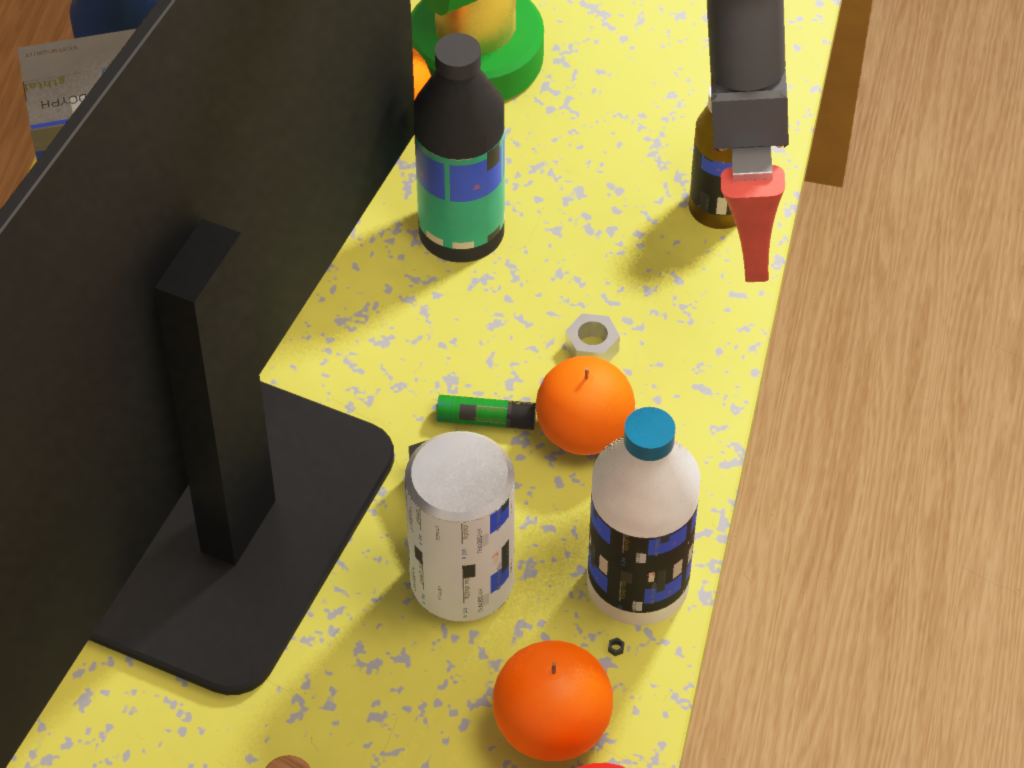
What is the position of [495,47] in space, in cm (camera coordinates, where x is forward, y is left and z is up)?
(187.2, 1.2, 24.4)

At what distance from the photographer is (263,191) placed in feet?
5.043

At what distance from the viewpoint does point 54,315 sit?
132.5cm

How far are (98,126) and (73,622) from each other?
0.334m

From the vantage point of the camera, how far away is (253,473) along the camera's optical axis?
1612mm

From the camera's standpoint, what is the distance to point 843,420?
2676 mm

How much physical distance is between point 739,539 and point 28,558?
1.286 meters

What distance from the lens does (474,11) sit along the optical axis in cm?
183.7

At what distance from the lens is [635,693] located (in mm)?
1598

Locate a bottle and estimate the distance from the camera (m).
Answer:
(460, 155), 1.712 m

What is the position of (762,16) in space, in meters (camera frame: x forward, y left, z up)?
(1.467, -0.142, 0.209)

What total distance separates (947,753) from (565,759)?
3.229 ft

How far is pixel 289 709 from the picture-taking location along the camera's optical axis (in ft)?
5.219

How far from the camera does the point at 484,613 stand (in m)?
1.622

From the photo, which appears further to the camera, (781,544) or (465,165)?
(781,544)

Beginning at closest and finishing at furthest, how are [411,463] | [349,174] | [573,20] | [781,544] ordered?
[411,463] → [349,174] → [573,20] → [781,544]

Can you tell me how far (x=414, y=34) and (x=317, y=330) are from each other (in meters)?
0.256

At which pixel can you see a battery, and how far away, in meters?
(486,412), 1.705 meters

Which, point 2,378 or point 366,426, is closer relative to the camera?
point 2,378
